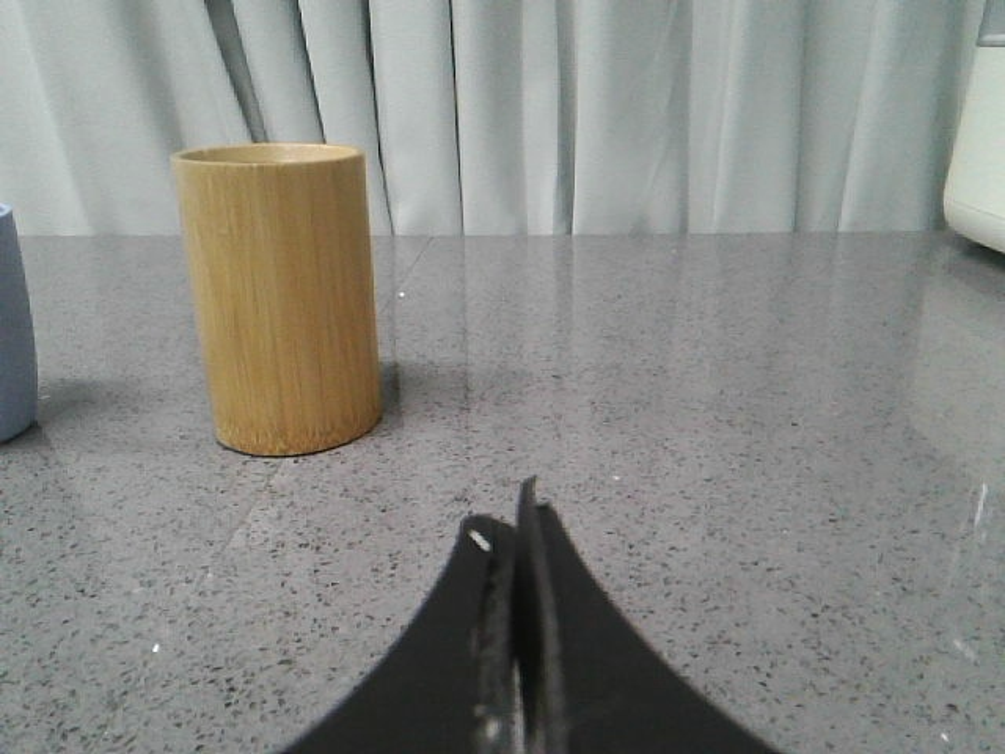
The tall yellow-brown bamboo cylinder near <285, 292> is roughly 8 cm across.
Relative to the camera, the tall yellow-brown bamboo cylinder near <285, 292> sits at a depth of 32 cm.
The object referred to as the tall yellow-brown bamboo cylinder near <285, 292> is roughly 15 cm long.
